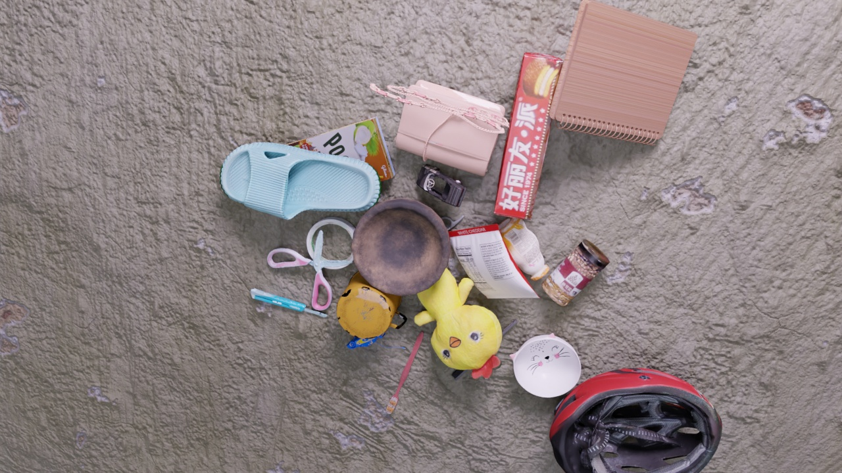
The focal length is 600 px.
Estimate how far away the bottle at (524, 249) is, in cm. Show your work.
Edge pixels: (508, 218), (541, 278)
Actual size parallel to the image plane ≈ 11.3 cm
Size in pixels = sqrt((541 - 508)^2 + (278 - 218)^2) = 68 px
Depth = focal length * actual size / size in pixels = 600 * 11.3 / 68 = 99.7 cm
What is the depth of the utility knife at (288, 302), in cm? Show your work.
Edge pixels: (250, 292), (327, 316)
Actual size parallel to the image plane ≈ 14.9 cm
Size in pixels = sqrt((327 - 250)^2 + (316 - 292)^2) = 81 px
Depth = focal length * actual size / size in pixels = 600 * 14.9 / 81 = 110.4 cm
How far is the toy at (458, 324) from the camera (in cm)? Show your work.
Edge pixels: (429, 287), (490, 376)
Actual size parallel to the image plane ≈ 18.7 cm
Size in pixels = sqrt((490 - 429)^2 + (376 - 287)^2) = 108 px
Depth = focal length * actual size / size in pixels = 600 * 18.7 / 108 = 103.9 cm
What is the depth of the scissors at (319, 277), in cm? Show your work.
Edge pixels: (271, 250), (328, 307)
Actual size parallel to the image plane ≈ 14.4 cm
Size in pixels = sqrt((328 - 271)^2 + (307 - 250)^2) = 81 px
Depth = focal length * actual size / size in pixels = 600 * 14.4 / 81 = 106.7 cm
